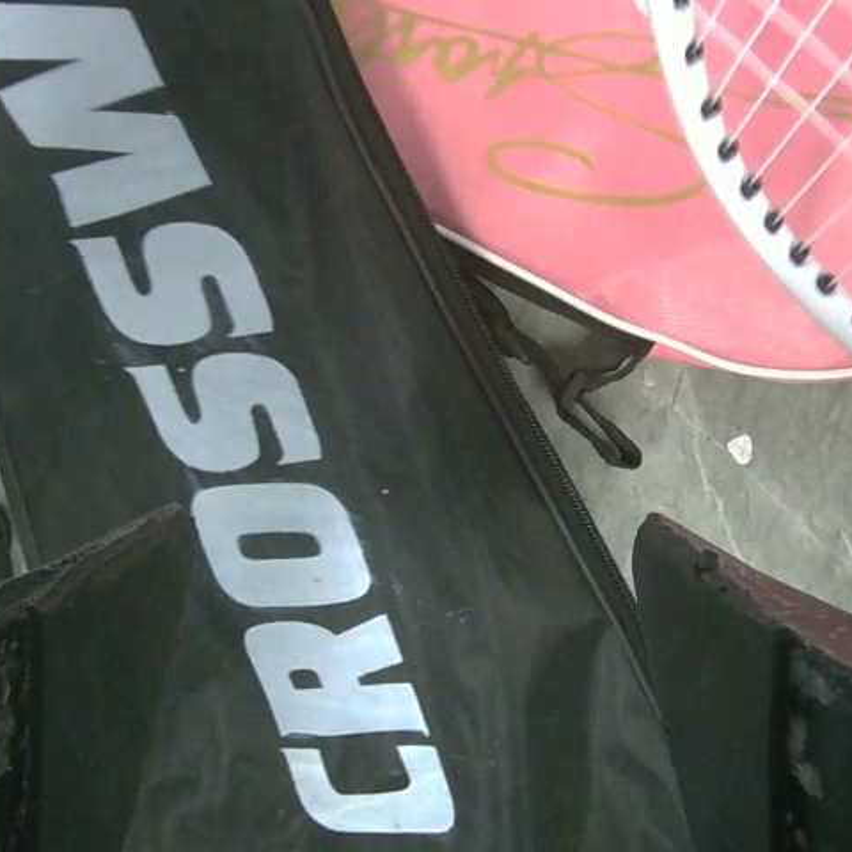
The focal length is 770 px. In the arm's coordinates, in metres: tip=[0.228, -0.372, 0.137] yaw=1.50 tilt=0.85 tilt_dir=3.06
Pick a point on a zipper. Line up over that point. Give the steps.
Zipper: at (391, 176)
Where the gripper would land: (422, 477)
Error right in the image ≈ -0.009 m
Error up in the image ≈ 0.088 m
Image right, in the arm's axes = (cos(yaw), sin(yaw)) = (cos(1.50), sin(1.50)) = (0.071, 0.997)
Image up, in the arm's axes = (-sin(yaw), cos(yaw)) = (-0.997, 0.071)
Move = error right * image right + error up * image up = -0.009 * (0.071, 0.997) + 0.088 * (-0.997, 0.071) = (-0.088, -0.003) m
New position = tip + move = (0.228, -0.372) + (-0.088, -0.003) = (0.140, -0.375) m
Distance to move = sqrt((-0.088)^2 + (-0.003)^2) = 0.088 m
Lined up before moving (within 0.02 m)? 0.088 >= 0.02, so no
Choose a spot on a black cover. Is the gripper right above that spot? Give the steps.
Black cover: at (364, 444)
Where the gripper would land: (422, 477)
Error right in the image ≈ -0.018 m
Error up in the image ≈ 0.010 m
Image right, in the arm's axes = (cos(yaw), sin(yaw)) = (cos(1.50), sin(1.50)) = (0.071, 0.997)
Image up, in the arm's axes = (-sin(yaw), cos(yaw)) = (-0.997, 0.071)
Move = error right * image right + error up * image up = -0.018 * (0.071, 0.997) + 0.010 * (-0.997, 0.071) = (-0.011, -0.017) m
New position = tip + move = (0.228, -0.372) + (-0.011, -0.017) = (0.217, -0.389) m
Distance to move = sqrt((-0.011)^2 + (-0.017)^2) = 0.02025 m
Lined up (within 0.02 m)? 0.02025 >= 0.02, so no
